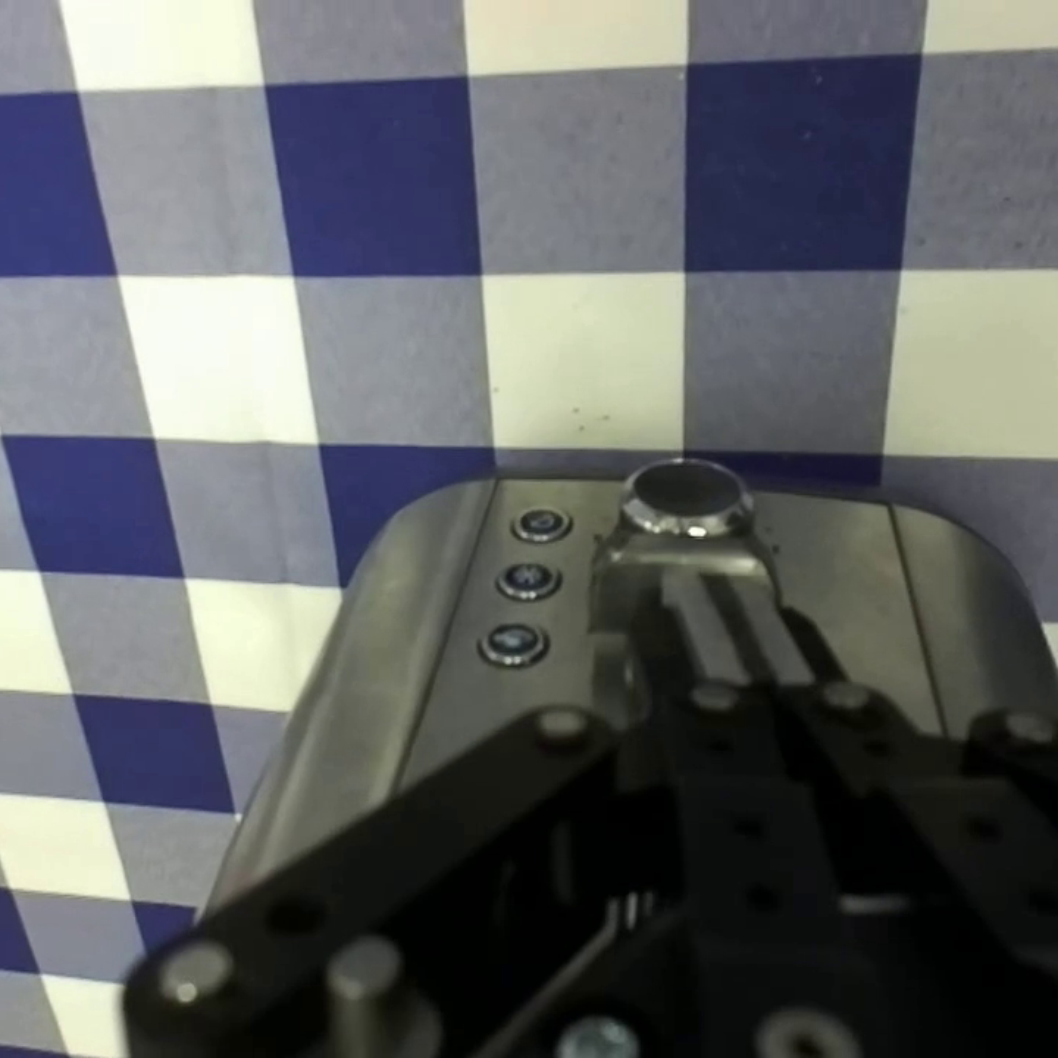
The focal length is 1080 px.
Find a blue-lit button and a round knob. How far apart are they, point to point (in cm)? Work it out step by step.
Blue-lit button: at (515, 644), depth ≈ 17.8 cm
Round knob: at (684, 494), depth ≈ 19.1 cm
Offset in the image plane ≈ 3.9 cm
Depth offset = 19.1 - 17.8 = 1.3 cm
Distance = √(offset in the image plane² + depth offset²) = √(3.9² + 1.3²) = 4.1 cm
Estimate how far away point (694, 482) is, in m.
0.194
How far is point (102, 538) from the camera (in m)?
0.285
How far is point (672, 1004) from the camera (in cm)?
8.6
